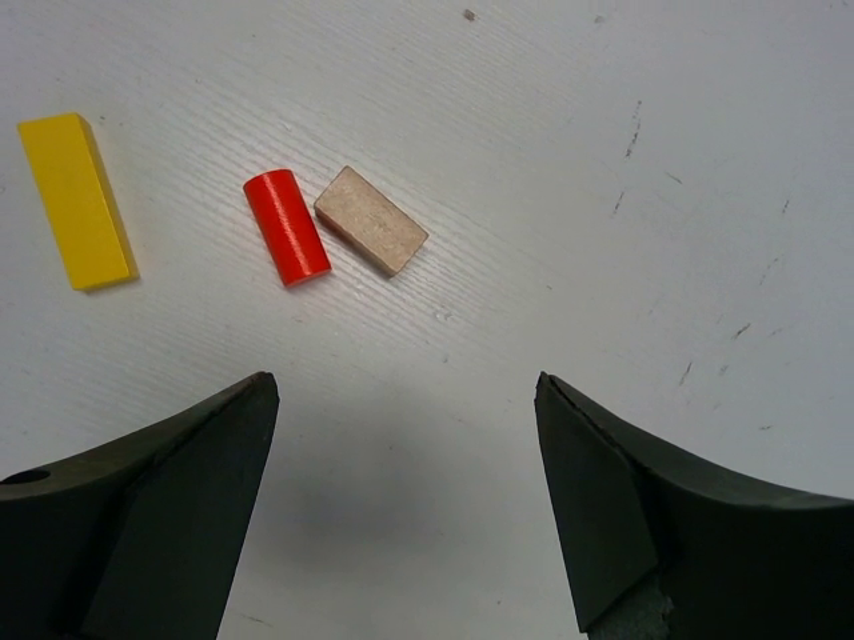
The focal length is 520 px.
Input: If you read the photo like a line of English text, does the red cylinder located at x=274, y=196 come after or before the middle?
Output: Before.
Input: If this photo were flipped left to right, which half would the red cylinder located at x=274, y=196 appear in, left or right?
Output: Right.
